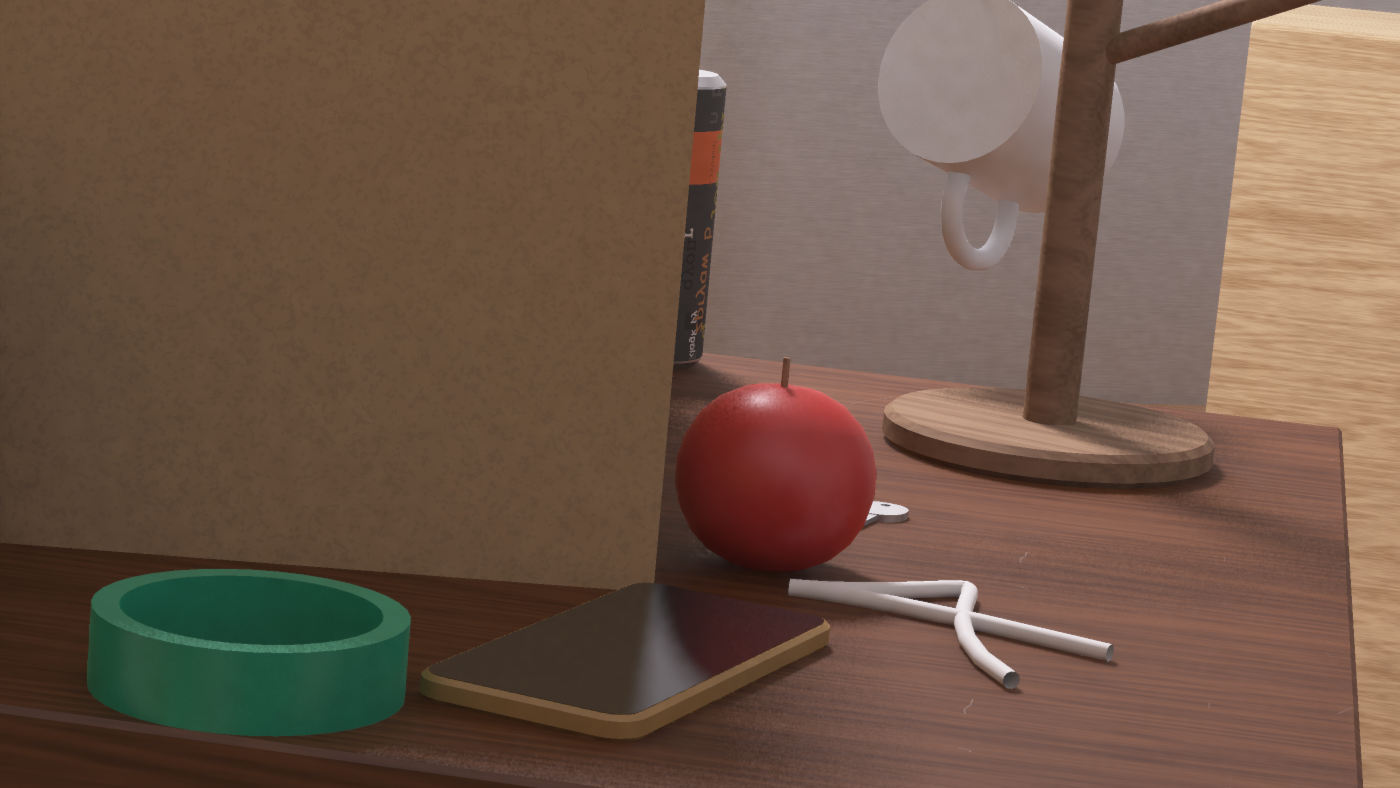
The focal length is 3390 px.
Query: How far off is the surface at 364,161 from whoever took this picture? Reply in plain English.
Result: Around 43.6 inches.
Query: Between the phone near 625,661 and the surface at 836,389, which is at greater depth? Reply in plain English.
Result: That's the surface at 836,389.
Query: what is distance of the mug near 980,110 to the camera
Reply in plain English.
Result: It's 58.3 inches away.
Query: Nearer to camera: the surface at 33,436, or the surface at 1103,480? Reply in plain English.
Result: The surface at 33,436 is in front.
